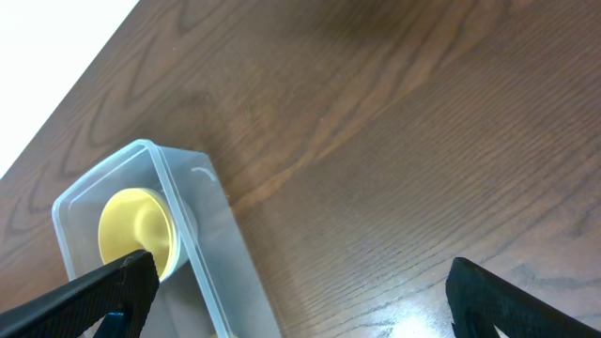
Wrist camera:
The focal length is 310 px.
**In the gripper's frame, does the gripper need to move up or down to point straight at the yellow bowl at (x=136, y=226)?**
To aim directly at the yellow bowl at (x=136, y=226), the end effector must shift, in its own frame, down.

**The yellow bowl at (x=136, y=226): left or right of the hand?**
left

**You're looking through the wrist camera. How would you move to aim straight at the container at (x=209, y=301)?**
The move is 80 mm left and 152 mm down.

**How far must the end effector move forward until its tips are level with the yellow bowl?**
Estimated 230 mm.

